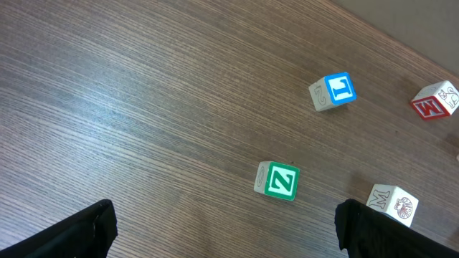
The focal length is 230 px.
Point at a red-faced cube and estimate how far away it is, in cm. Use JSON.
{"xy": [434, 103], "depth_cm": 26.7}
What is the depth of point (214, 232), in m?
0.220
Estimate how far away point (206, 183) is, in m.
0.227
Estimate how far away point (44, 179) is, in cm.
20.1
